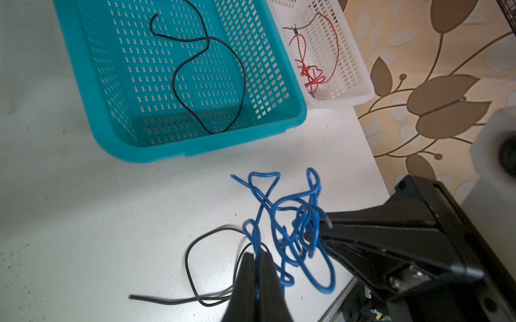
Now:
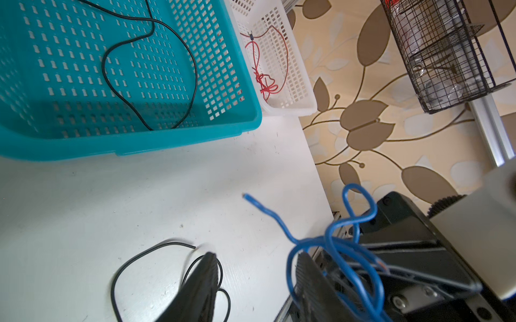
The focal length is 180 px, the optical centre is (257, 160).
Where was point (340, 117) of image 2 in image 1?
[406, 100]
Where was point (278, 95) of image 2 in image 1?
[327, 85]
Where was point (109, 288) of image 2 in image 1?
[183, 258]
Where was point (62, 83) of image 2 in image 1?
[148, 102]
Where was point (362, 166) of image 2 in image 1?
[438, 157]
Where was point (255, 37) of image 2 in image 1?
[301, 28]
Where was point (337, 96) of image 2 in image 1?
[402, 75]
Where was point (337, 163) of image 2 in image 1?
[403, 154]
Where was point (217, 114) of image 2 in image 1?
[264, 113]
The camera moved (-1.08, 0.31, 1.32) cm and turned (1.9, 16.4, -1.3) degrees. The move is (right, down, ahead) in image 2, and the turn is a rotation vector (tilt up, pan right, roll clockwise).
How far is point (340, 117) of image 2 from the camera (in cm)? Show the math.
Match in image 1: (406, 100)
Lens distortion: small
With the camera's turn undone = (406, 100) rotated by (-1.9, -16.4, 1.3) degrees = (334, 118)
Shift in x = 334 − 340 = -6 px, too small to triangulate
Estimated depth ≈ 61.4 cm
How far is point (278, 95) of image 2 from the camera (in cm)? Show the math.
Match in image 1: (327, 85)
Lens distortion: small
With the camera's turn undone = (327, 85) rotated by (-1.9, -16.4, 1.3) degrees = (273, 97)
Shift in x = 273 − 278 = -5 px, too small to triangulate
Estimated depth ≈ 52.7 cm
